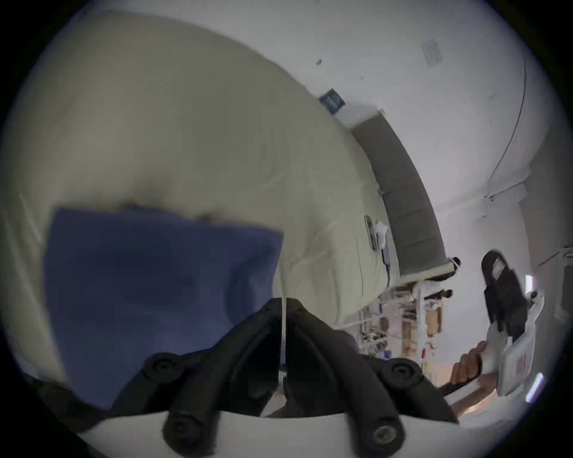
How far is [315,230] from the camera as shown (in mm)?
336

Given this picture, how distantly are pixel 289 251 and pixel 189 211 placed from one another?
0.166m

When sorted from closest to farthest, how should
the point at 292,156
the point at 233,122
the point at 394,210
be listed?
the point at 233,122 → the point at 292,156 → the point at 394,210

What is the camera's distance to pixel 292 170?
331 millimetres

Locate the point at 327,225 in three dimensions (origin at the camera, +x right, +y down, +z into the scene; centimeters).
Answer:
(9.1, -0.9, 37.3)

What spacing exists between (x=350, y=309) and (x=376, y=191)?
70.7 centimetres

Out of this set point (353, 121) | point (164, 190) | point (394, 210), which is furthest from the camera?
point (353, 121)

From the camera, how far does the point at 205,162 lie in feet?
0.626

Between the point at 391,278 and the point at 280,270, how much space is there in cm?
68.9

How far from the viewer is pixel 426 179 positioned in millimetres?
1477

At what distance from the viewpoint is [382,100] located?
2.971 feet

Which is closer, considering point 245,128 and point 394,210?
point 245,128

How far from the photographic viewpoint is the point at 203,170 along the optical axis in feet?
0.611

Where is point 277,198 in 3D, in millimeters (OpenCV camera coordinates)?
(-15, -52, 276)

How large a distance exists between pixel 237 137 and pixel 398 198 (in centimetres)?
92.4

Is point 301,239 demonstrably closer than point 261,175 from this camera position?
No

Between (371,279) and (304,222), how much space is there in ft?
1.191

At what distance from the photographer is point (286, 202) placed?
0.290 m

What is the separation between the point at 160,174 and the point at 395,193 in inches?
41.10

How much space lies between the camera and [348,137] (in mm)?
892

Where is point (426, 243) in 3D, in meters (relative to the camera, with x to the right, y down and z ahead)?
(0.741, 0.072, 0.702)

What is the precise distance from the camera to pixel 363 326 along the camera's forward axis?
47.98 inches

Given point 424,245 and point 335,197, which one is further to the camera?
point 424,245
